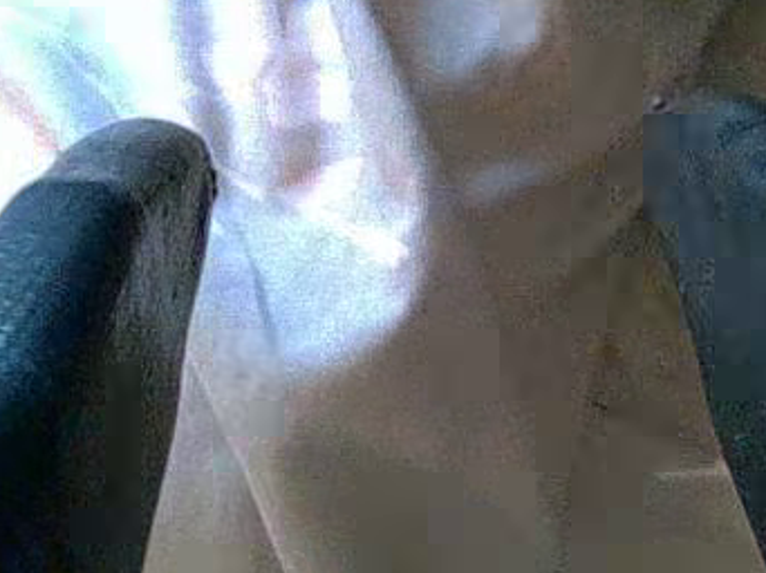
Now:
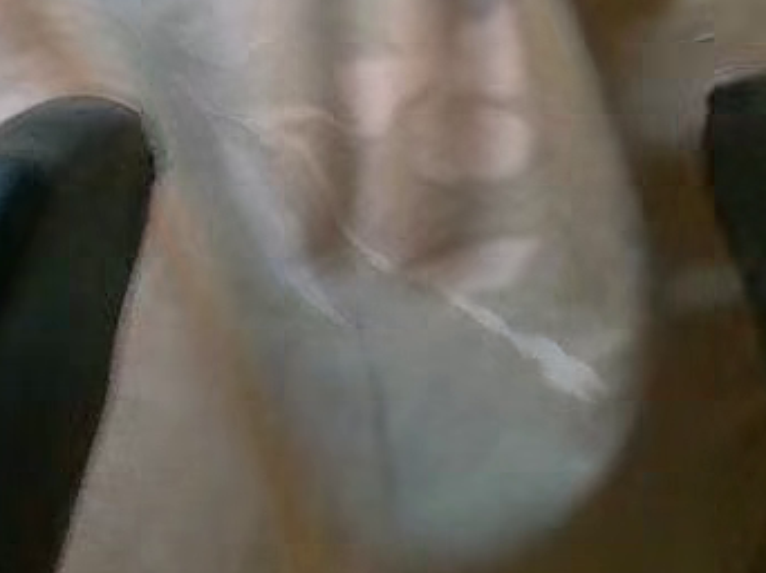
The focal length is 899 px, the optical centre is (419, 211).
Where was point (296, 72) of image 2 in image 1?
[173, 61]
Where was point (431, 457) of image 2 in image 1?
[296, 313]
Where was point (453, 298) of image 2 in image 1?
[305, 210]
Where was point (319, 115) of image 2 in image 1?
[193, 89]
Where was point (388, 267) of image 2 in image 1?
[258, 194]
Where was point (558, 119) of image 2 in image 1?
[365, 73]
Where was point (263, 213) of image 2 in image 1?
hidden
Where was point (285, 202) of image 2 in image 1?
hidden
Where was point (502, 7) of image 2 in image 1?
out of view
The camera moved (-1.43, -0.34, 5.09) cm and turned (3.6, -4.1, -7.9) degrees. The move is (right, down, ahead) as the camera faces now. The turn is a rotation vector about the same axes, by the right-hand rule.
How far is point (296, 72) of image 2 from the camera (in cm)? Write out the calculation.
Match in image 1: (173, 61)
Lens distortion: small
Corrected for the turn = (173, 61) rotated by (-3.6, 4.1, 7.9) degrees = (261, 93)
Disparity in x = 261 - 296 = -35 px
Pixels from centre = 261 - 419 = -158 px
Depth = (focal length * move right - pixels from centre * move ahead) / disparity = (899 * (-1.43) - (-158) * 5.09) / (-35) = (-1285.57 - (-804.22)) / (-35) = -481.35 / (-35) = 13.8 cm
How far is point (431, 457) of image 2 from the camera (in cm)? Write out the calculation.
Match in image 1: (296, 313)
Lens distortion: small
Corrected for the turn = (296, 313) rotated by (-3.6, 4.1, 7.9) degrees = (343, 356)
Disparity in y = 356 - 457 = -101 px
Pixels from centre = 356 - 211 = 145 px
Depth = (focal length * move down - pixels from centre * move ahead) / disparity = (899 * (-0.34) - 145 * 5.09) / (-101) = (-305.66 - 738.05) / (-101) = -1043.71 / (-101) = 10.3 cm
